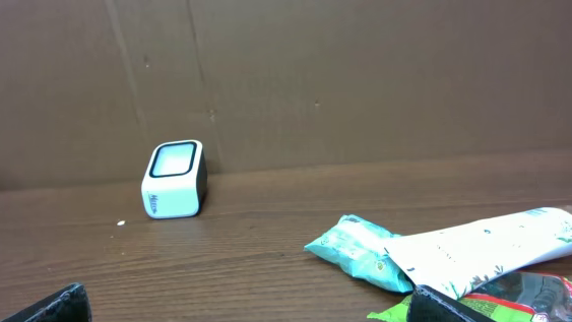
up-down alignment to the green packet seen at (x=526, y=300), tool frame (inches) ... down 4.8
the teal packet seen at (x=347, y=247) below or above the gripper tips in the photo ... above
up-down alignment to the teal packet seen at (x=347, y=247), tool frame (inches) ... down 5.4
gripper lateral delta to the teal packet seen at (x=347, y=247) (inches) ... right 4.2
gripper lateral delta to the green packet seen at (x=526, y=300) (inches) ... right 8.7
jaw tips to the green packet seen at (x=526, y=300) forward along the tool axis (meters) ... 0.125
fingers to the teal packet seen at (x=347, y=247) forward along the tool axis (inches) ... 8.6
